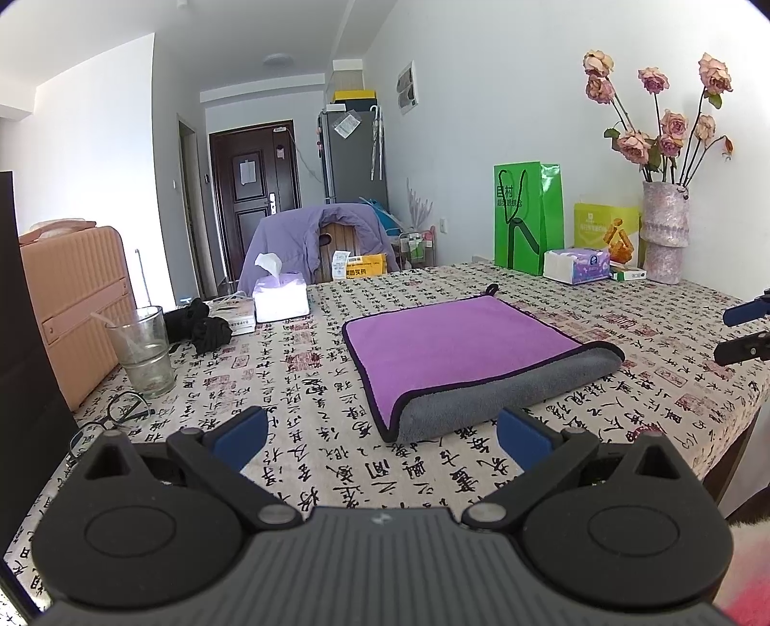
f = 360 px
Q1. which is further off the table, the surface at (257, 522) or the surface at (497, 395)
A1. The surface at (257, 522).

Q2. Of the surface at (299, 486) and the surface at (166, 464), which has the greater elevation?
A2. The surface at (166, 464).

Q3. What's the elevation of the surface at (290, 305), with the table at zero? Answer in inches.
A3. 1.0 inches.

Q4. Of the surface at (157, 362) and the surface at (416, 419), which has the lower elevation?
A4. The surface at (416, 419).

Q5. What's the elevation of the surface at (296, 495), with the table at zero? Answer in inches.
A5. 0.0 inches.

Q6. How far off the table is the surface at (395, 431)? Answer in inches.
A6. 0.7 inches.

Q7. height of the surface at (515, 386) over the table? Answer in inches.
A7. 0.8 inches.

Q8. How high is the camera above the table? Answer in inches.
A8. 8.2 inches.

